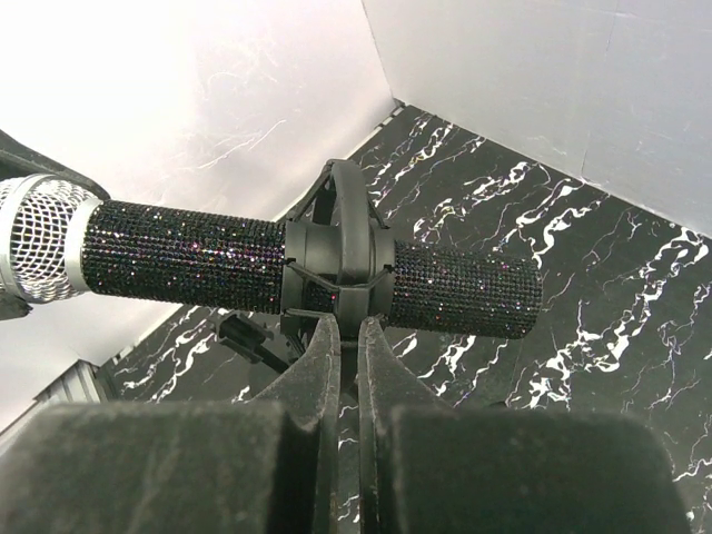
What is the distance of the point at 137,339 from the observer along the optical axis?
2.449 feet

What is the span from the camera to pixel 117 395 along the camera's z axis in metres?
0.697

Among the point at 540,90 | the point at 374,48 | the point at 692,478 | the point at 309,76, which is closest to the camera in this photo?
the point at 692,478

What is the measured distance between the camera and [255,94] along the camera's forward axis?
2.212 feet

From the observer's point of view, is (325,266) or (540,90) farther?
(540,90)

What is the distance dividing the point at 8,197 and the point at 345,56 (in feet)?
2.237

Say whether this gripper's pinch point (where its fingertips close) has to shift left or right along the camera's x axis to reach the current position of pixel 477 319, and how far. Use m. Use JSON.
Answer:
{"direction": "right", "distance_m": 0.053}

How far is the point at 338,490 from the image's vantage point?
0.223 ft

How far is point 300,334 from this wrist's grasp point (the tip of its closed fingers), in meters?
0.032

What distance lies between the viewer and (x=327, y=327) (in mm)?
134

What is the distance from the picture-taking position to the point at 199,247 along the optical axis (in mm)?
168

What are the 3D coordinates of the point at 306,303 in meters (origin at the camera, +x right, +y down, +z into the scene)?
(-0.019, 0.012, 0.167)

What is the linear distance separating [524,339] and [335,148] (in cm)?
50.6

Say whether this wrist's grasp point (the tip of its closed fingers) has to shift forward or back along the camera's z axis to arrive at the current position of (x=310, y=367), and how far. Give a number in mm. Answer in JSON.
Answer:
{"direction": "back", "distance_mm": 50}

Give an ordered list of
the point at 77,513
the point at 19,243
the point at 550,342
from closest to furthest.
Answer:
1. the point at 77,513
2. the point at 19,243
3. the point at 550,342

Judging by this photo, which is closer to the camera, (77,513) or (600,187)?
(77,513)

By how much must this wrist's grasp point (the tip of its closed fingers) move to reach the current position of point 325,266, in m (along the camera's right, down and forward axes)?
(-0.010, -0.022, 0.016)

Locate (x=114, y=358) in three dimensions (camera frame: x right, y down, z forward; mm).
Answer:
(-419, 151, 747)

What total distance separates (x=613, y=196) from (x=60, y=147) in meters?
0.729

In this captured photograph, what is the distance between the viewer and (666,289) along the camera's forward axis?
19.83 inches

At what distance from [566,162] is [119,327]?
0.762 meters

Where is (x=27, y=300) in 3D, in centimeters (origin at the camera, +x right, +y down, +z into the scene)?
(-12.7, 1.1, 16.6)

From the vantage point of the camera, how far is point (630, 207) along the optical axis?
573mm

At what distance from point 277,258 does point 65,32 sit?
0.517 meters

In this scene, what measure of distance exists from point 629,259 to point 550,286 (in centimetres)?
10.0

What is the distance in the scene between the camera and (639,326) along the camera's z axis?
493 mm

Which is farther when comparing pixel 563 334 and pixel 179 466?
pixel 563 334
